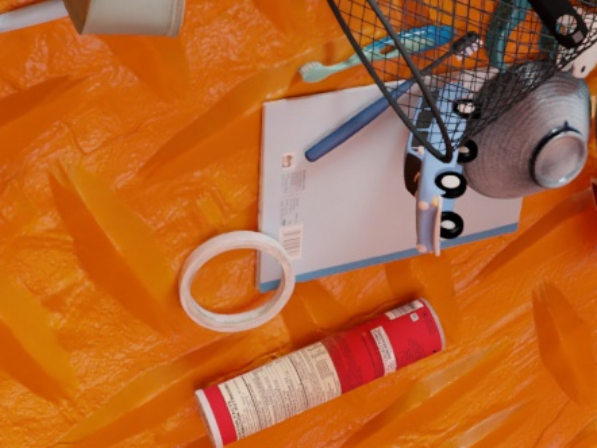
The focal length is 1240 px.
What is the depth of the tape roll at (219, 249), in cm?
99.8
